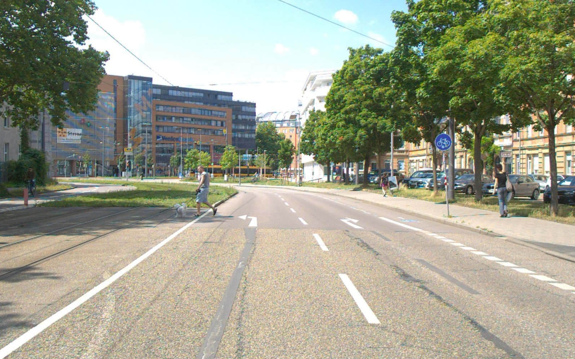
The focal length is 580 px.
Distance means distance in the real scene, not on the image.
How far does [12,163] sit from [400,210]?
37065 millimetres

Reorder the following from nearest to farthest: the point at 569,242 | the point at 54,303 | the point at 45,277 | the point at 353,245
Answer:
the point at 54,303, the point at 45,277, the point at 353,245, the point at 569,242

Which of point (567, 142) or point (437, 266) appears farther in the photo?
point (567, 142)

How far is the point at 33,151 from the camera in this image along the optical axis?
52.3m

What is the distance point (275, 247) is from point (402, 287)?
4.31m

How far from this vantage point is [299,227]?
54.5 ft

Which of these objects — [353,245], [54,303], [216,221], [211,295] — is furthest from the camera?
[216,221]

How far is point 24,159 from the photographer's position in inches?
1954

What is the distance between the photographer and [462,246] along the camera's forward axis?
523 inches

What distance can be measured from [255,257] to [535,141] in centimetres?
5173

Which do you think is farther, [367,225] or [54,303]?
[367,225]

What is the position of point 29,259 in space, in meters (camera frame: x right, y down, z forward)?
(-4.57, 1.35, 10.19)

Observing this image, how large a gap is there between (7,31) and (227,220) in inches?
705

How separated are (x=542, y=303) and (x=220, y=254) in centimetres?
583

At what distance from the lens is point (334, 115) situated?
174ft

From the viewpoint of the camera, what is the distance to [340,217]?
21317mm

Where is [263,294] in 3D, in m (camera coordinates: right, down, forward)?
(-0.32, 1.41, 7.49)

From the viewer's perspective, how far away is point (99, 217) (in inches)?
747

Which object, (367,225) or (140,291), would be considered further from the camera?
(367,225)

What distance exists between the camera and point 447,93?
2899 centimetres

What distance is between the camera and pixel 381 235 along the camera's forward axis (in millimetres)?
14721

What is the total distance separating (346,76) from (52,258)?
4419 cm

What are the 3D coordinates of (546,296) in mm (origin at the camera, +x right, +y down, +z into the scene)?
(3482, 1496, 7933)
